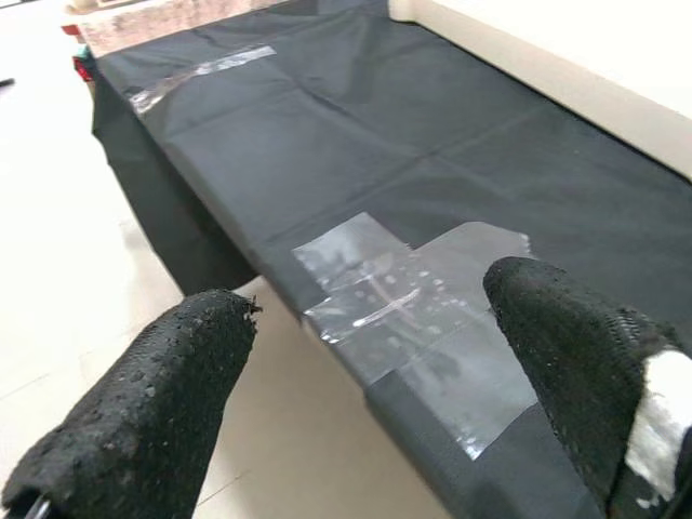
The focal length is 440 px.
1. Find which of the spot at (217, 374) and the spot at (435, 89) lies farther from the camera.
the spot at (435, 89)
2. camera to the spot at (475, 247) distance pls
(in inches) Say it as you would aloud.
nine inches
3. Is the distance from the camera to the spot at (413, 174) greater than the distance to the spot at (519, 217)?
yes
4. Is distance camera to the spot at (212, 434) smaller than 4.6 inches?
yes
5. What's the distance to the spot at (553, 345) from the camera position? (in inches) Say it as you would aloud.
three inches
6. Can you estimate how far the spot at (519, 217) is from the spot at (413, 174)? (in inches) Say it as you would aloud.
three inches
